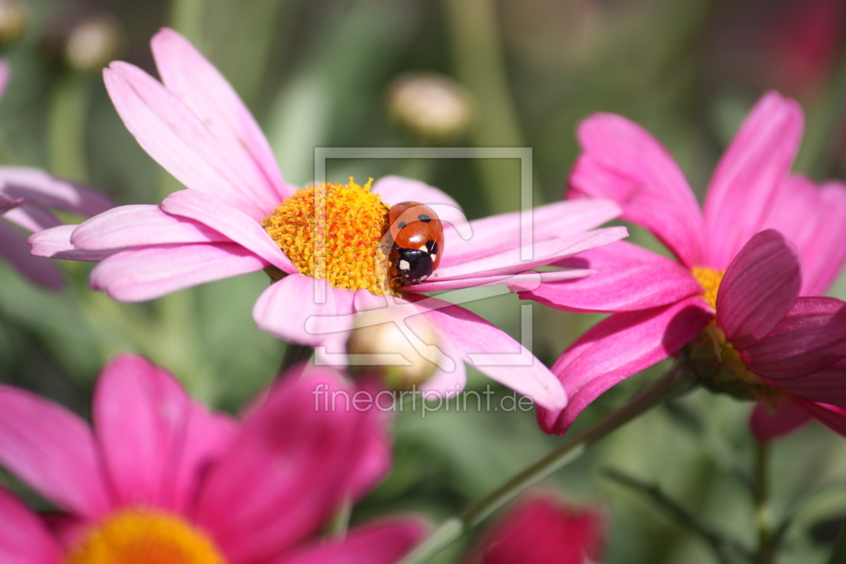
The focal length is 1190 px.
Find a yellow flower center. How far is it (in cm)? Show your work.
Position in the image: (336, 236)
Endpoints: (283, 202), (395, 273)
Size in the image = sqrt((395 - 283)^2 + (273 - 202)^2) = 133 px
Actual size: about 1.1 cm
Distance from the camera = focal length * actual size / size in the image = 1190 * 1.1 / 133 = 9.8 cm
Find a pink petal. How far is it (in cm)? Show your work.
Position in the image: (534, 251)
Endpoints: (430, 280), (628, 232)
Size in the image = sqrt((628 - 430)^2 + (280 - 232)^2) = 204 px
Actual size: about 1.7 cm
Distance from the camera = focal length * actual size / size in the image = 1190 * 1.7 / 204 = 9.9 cm
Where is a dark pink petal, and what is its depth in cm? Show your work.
Position in the image: (618, 282)
Endpoints: (520, 293), (695, 278)
Size in the image = sqrt((695 - 520)^2 + (293 - 278)^2) = 176 px
Actual size: about 1.4 cm
Distance from the camera = focal length * actual size / size in the image = 1190 * 1.4 / 176 = 9.5 cm
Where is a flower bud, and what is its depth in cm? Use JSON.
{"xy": [393, 352], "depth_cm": 8.5}
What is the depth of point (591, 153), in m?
0.106
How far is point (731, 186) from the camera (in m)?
0.109
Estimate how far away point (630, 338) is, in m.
0.094
